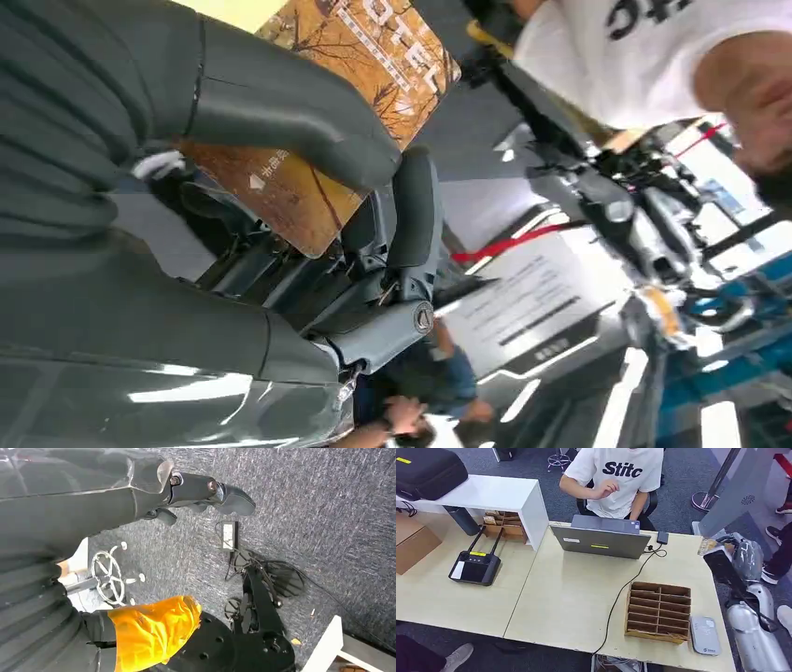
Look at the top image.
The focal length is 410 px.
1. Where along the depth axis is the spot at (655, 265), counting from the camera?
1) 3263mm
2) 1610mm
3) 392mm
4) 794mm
2)
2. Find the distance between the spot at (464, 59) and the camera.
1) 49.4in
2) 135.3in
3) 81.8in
3)
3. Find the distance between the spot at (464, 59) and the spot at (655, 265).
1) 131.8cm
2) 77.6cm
1)
